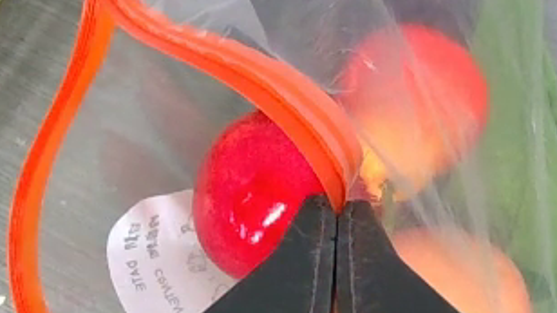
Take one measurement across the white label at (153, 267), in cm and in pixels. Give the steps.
True span ~ 3.6 cm
Opposite edges: (115, 287), (199, 244)
Span in pixels = sqrt((199 - 115)**2 + (287 - 244)**2) = 94 px
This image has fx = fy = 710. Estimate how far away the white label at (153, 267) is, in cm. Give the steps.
Distance from the camera = focal length * true span / span in pixels = 710 * 3.6 / 94 = 27.2 cm
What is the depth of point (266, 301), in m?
0.091
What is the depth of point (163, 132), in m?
0.376
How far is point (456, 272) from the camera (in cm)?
24.6
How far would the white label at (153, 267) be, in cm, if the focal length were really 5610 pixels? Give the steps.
Distance from the camera = focal length * true span / span in pixels = 5610 * 3.6 / 94 = 214.9 cm
